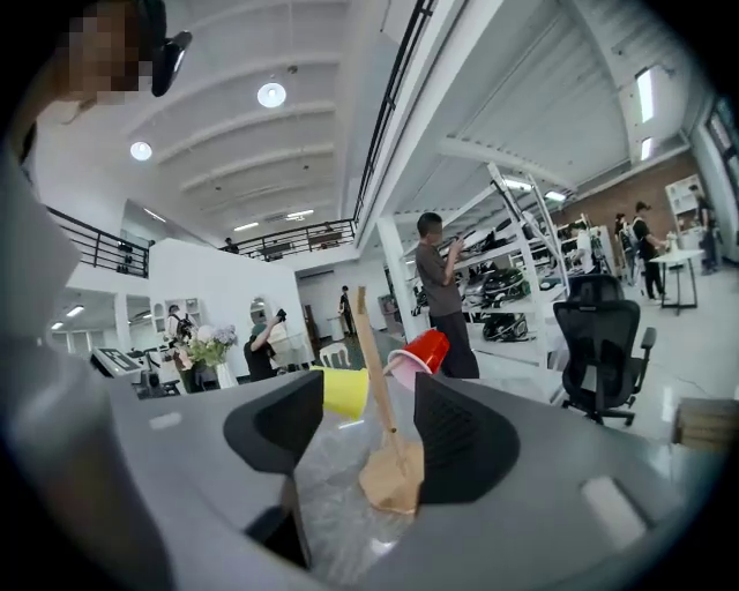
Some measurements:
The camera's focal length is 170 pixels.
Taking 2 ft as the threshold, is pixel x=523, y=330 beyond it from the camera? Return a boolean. True
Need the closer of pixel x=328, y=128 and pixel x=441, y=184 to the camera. pixel x=441, y=184
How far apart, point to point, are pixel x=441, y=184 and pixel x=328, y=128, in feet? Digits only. 13.0
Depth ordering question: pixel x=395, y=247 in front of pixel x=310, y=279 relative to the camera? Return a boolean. True
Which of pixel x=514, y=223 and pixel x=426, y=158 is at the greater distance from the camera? pixel x=426, y=158
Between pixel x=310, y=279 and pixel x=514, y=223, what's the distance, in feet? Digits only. 17.6
